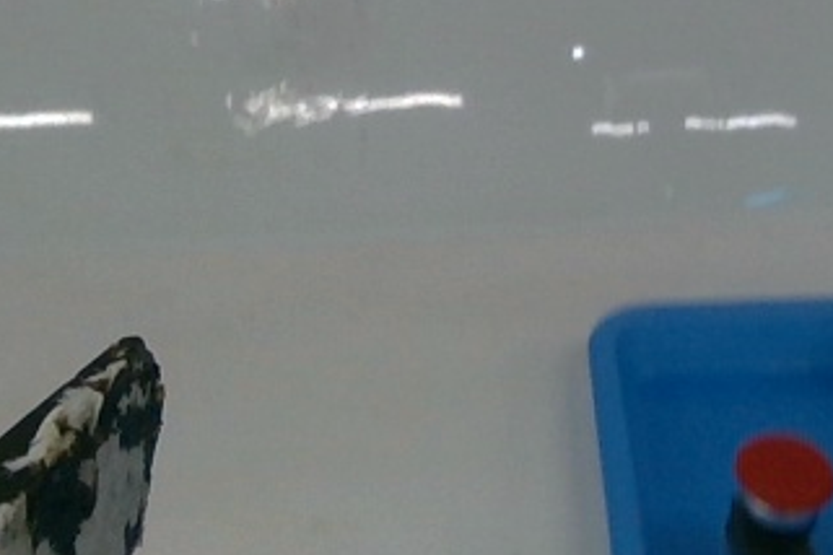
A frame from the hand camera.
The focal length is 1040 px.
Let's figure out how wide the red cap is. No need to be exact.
36 millimetres
